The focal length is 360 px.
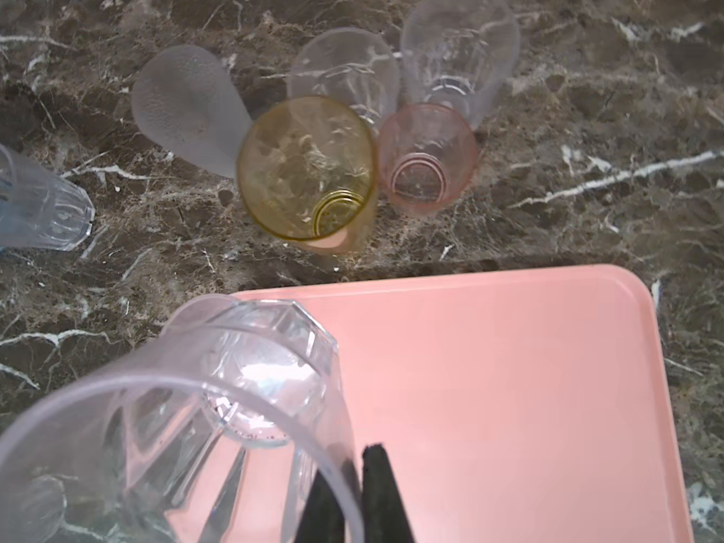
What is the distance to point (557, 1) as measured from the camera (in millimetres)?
350

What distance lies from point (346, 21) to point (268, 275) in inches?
10.22

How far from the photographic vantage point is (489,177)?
33.6cm

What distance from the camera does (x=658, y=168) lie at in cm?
32.0

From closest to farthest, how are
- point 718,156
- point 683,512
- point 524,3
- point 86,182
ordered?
point 683,512
point 718,156
point 524,3
point 86,182

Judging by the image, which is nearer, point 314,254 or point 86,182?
point 314,254

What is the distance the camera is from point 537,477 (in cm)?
30.0

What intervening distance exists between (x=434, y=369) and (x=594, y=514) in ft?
0.513

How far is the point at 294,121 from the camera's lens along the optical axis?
219mm

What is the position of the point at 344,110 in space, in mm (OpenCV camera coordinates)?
(-11, -88, 209)

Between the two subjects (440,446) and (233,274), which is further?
(233,274)

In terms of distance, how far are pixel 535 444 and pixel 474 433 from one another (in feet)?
0.156

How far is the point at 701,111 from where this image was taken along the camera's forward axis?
32.2 cm

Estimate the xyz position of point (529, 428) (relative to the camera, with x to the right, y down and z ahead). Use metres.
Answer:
(0.137, 0.120, 0.304)

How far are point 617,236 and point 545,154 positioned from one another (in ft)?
0.296

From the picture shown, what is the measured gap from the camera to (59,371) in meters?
0.361

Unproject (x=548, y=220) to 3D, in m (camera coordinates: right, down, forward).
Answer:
(0.165, -0.043, 0.326)

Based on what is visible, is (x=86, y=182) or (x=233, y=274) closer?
(x=233, y=274)

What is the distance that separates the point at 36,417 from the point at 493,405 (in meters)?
0.308

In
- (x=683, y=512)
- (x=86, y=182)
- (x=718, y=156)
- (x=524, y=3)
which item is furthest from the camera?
(x=86, y=182)

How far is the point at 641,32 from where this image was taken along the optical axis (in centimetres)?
33.6

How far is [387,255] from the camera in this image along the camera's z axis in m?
0.338

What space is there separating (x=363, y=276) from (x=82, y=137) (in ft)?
1.132
